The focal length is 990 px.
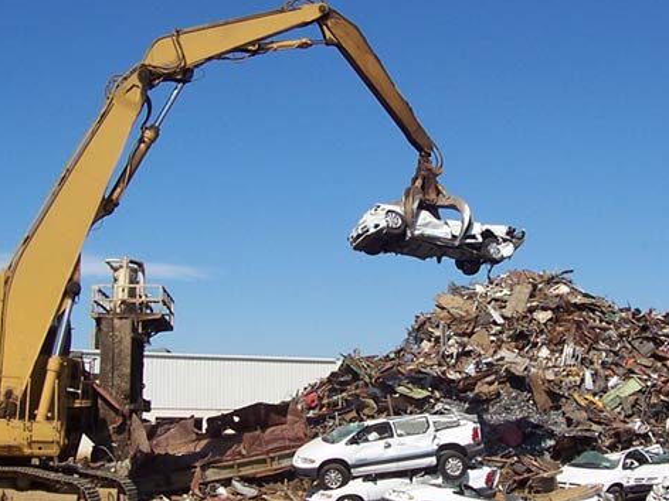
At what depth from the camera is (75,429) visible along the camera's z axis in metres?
19.0

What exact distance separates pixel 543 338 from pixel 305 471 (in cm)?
1169

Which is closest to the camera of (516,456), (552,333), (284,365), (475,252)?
(475,252)

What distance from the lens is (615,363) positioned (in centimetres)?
2856

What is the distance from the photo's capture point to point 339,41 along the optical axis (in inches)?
798

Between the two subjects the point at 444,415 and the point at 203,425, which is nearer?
the point at 444,415

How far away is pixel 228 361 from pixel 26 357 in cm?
2801

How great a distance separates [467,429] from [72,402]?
808 cm

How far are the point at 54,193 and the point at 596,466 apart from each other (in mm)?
12848

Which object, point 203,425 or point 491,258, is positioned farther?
point 203,425

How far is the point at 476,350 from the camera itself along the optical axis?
2993 cm

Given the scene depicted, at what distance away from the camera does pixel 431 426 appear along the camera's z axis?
68.8 ft

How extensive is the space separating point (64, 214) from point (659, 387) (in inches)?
672

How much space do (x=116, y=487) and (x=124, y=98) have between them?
7465 mm

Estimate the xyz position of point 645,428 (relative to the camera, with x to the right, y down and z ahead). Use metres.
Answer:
(8.06, 4.61, 25.28)

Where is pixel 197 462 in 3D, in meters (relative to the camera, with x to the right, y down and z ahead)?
(-3.11, 4.83, 22.63)

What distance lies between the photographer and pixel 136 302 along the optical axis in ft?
87.0

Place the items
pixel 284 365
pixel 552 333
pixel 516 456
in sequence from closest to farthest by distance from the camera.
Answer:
pixel 516 456 → pixel 552 333 → pixel 284 365

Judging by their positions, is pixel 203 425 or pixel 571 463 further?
pixel 203 425

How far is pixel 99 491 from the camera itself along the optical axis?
18.5m

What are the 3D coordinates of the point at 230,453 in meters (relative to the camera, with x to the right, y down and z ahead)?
(-2.43, 4.76, 23.19)

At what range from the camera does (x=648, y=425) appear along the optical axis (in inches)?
1011

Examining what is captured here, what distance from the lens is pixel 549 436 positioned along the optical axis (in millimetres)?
24805
